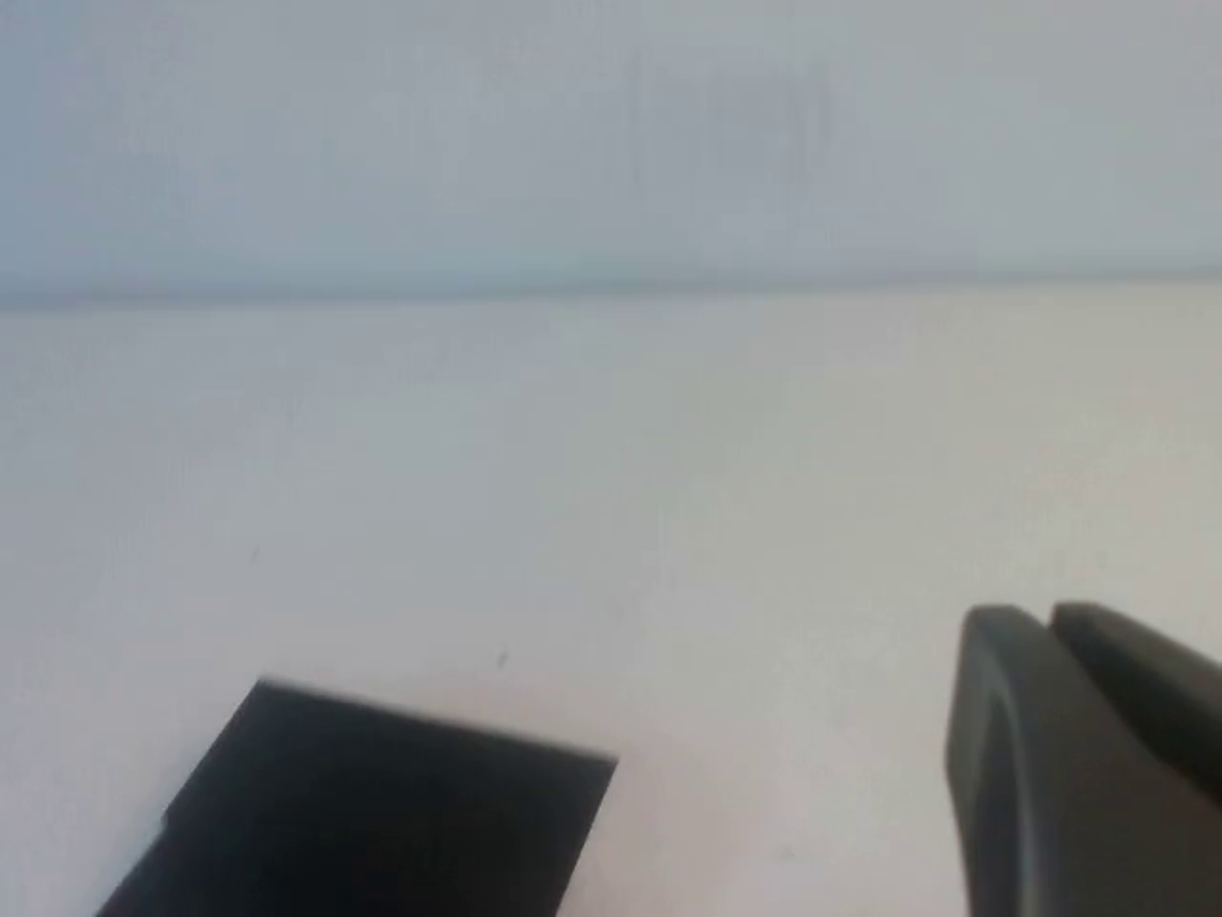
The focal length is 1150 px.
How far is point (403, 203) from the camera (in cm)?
76.9
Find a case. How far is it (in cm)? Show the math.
Position in the image: (382, 805)
Endpoints: (174, 799), (600, 799)
Span in the image = 600 − 174 = 426 px
True span ≈ 17.1 cm
Distance = focal length × true span ÷ span in the image = 1150 × 17.1 ÷ 426 = 46.2 cm
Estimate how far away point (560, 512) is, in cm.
62.9
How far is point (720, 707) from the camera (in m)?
0.51
